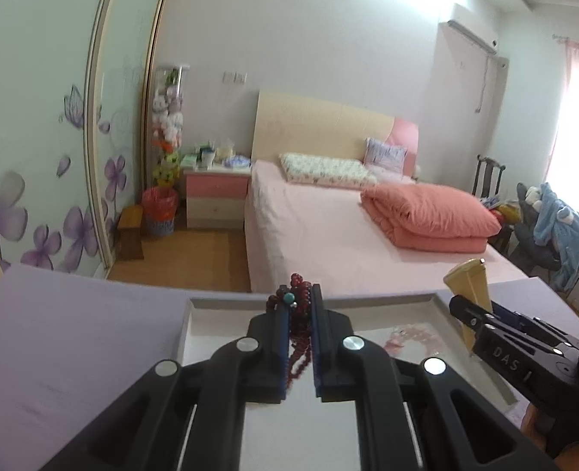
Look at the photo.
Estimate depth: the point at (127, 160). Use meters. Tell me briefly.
Close to 1.5 m.

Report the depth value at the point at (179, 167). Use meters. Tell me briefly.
Around 1.7 m.

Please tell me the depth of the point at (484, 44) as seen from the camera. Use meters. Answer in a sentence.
The depth is 1.6 m.

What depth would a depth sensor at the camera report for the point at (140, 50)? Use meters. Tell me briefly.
1.2 m from the camera.

